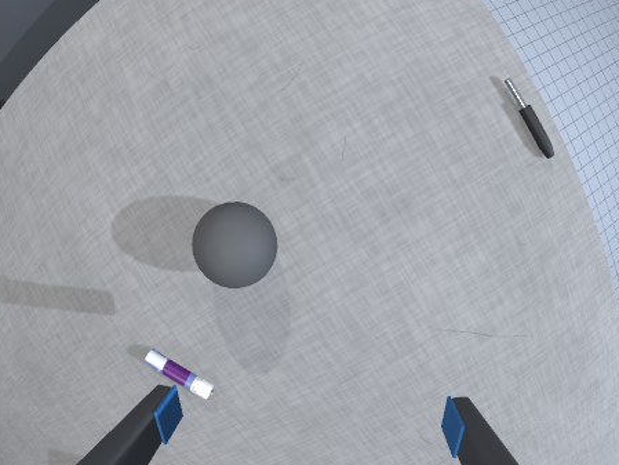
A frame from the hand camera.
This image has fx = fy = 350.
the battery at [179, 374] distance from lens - 18.6 cm
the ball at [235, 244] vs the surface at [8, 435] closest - the ball at [235, 244]
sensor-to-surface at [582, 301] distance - 16.9 cm
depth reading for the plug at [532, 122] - 15.1 cm
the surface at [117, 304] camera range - 19.3 cm
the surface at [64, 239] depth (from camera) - 19.1 cm
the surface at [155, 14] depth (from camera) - 16.6 cm
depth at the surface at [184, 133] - 17.5 cm
